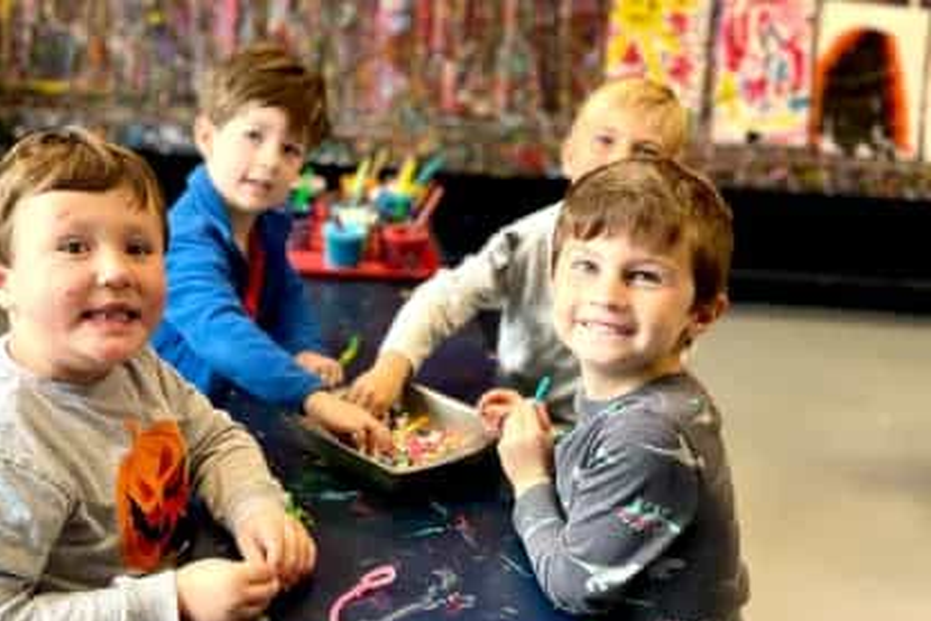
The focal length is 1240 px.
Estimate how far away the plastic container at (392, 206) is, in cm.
239.5
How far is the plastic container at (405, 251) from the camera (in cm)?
218.9
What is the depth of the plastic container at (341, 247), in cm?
215.4
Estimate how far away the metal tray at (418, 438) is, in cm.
127.2
